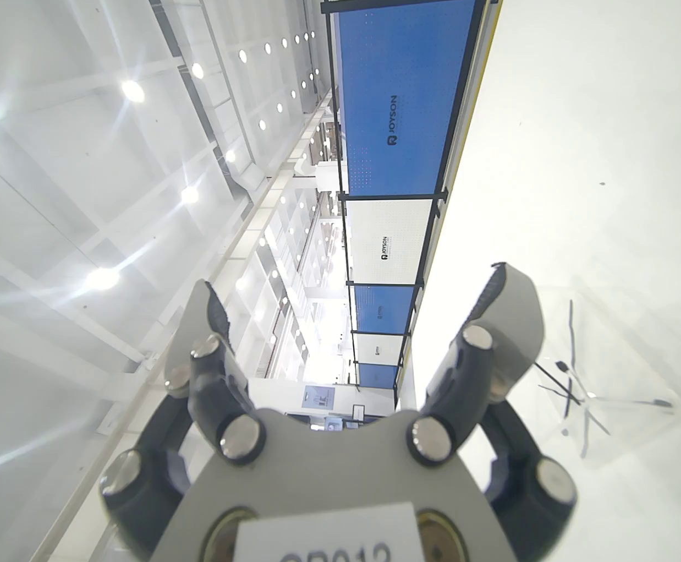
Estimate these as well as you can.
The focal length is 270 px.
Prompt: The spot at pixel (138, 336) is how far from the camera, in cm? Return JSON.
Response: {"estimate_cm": 448.4}

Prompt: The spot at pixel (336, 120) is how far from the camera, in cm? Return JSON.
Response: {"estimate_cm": 195.8}

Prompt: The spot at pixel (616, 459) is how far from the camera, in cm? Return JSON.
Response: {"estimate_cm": 15.0}

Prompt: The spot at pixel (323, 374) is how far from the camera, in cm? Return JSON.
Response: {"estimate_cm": 619.4}

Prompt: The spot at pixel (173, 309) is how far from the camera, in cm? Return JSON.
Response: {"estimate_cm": 501.9}

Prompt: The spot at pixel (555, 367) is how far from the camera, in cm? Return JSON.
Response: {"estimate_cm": 20.2}

